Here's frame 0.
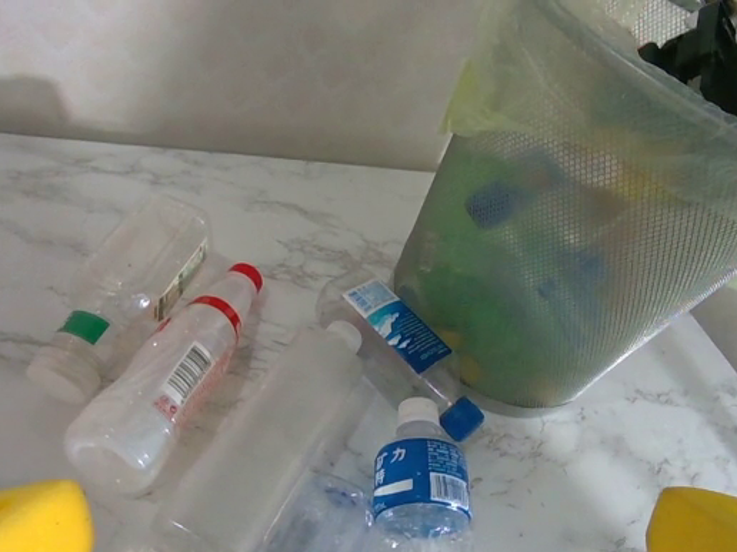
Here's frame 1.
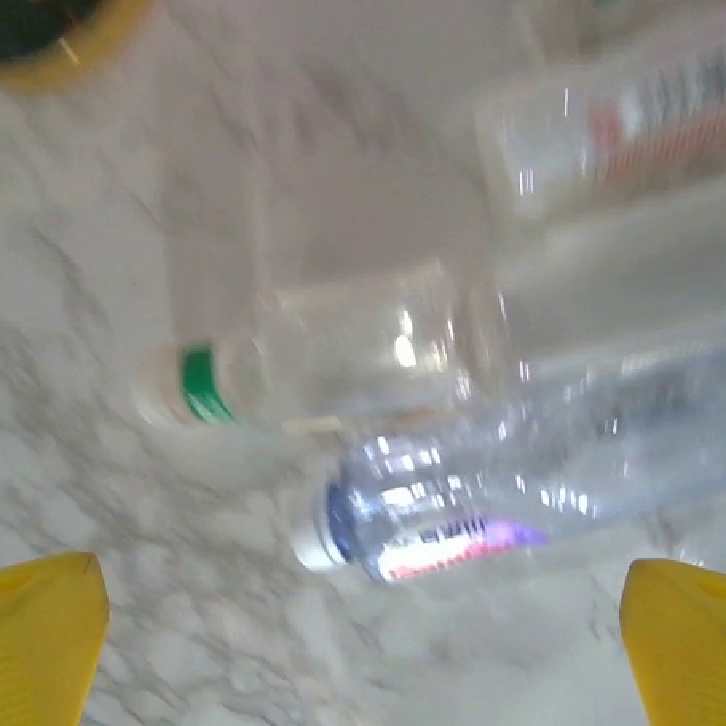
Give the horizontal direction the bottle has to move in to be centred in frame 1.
left
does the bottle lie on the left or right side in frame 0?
left
